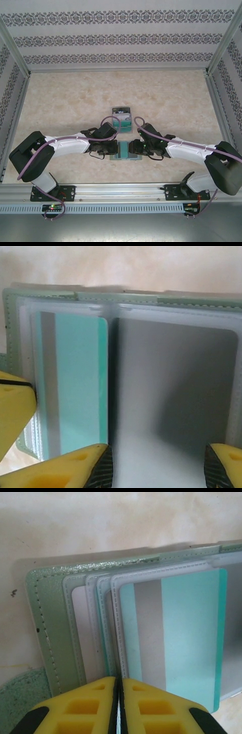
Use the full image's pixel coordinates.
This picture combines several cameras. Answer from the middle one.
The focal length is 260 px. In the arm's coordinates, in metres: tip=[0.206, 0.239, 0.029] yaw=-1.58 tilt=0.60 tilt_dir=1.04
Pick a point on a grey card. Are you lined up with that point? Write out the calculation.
Grey card: at (170, 388)
Where the gripper would land if lowered vertically: (178, 438)
Error right in the picture ~ -0.003 m
Error up in the picture ~ 0.021 m
Picture right, in the arm's axes = (cos(yaw), sin(yaw)) = (cos(-1.58), sin(-1.58)) = (-0.009, -1.000)
Picture up, in the arm's axes = (-sin(yaw), cos(yaw)) = (1.000, -0.009)
Move = error right * picture right + error up * picture up = -0.003 * (-0.009, -1.000) + 0.021 * (1.000, -0.009) = (0.021, 0.003) m
Target = tip + move = (0.206, 0.239) + (0.021, 0.003) = (0.227, 0.242) m
Distance to move = sqrt(0.021**2 + 0.003**2) = 0.021 m
Lined up (within 0.02 m)? 0.021 >= 0.02, so no
